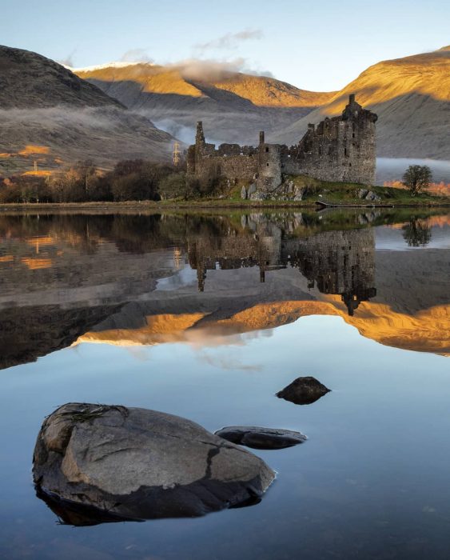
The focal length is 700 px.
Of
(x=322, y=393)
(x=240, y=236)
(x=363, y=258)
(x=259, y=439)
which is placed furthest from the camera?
(x=240, y=236)

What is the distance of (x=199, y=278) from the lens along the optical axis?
961 inches

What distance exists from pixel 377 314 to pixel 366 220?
4422 cm

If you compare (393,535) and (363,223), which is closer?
(393,535)

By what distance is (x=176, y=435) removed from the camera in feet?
26.1

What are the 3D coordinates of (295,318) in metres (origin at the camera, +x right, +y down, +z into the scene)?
(1.71, 0.94, 17.00)

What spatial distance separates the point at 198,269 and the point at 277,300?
8050 millimetres

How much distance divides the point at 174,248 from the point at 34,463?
91.6 feet

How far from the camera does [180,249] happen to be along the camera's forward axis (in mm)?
35312

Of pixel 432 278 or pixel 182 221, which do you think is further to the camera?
pixel 182 221

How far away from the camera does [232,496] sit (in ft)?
24.3

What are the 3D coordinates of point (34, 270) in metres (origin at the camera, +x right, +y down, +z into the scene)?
(-7.36, -0.39, 27.03)

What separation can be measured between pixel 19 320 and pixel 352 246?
2134cm

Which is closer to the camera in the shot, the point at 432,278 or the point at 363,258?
the point at 432,278

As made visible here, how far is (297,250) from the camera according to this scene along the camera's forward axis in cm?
3331

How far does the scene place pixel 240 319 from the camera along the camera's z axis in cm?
1683

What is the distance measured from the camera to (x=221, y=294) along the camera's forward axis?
20719 mm

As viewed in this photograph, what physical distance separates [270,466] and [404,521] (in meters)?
1.81

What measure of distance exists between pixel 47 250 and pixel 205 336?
2307cm

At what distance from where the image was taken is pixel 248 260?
97.6 ft

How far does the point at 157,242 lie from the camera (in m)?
39.6

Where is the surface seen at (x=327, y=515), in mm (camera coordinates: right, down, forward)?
(1022, 2351, 6977)

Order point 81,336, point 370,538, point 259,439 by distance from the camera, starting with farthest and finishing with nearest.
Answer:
point 81,336 → point 259,439 → point 370,538
